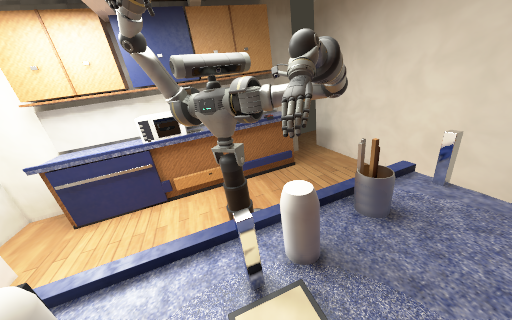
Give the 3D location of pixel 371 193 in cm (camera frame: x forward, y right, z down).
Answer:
(64.6, 39.9, 11.6)

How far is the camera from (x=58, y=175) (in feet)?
7.351

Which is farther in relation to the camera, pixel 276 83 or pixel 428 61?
pixel 276 83

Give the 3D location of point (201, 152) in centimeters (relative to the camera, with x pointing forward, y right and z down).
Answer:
(279.9, -81.6, -11.2)

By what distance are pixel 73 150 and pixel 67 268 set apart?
168.3 cm

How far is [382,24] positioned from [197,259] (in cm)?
318.9

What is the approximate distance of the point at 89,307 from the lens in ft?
1.704

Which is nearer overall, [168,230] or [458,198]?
[458,198]

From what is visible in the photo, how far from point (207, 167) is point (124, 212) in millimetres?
1290

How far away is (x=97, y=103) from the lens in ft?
8.636

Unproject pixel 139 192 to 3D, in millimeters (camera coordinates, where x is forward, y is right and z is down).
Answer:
(2614, -1629, 454)

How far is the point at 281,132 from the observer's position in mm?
3150

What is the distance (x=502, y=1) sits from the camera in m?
1.474

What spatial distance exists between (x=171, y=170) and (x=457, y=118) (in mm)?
3433

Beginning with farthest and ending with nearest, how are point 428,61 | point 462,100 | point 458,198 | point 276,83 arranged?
point 276,83 → point 428,61 → point 462,100 → point 458,198

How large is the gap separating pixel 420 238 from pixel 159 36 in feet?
10.675

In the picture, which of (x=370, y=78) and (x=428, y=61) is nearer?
(x=428, y=61)

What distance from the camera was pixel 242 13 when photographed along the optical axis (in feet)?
9.085

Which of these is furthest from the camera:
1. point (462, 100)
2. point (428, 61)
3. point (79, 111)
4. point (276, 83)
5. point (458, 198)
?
point (276, 83)

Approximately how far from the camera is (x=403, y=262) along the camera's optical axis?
0.512 m

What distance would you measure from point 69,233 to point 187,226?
1.644 meters

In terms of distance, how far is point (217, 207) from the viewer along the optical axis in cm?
252.6

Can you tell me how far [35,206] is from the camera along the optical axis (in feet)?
9.184
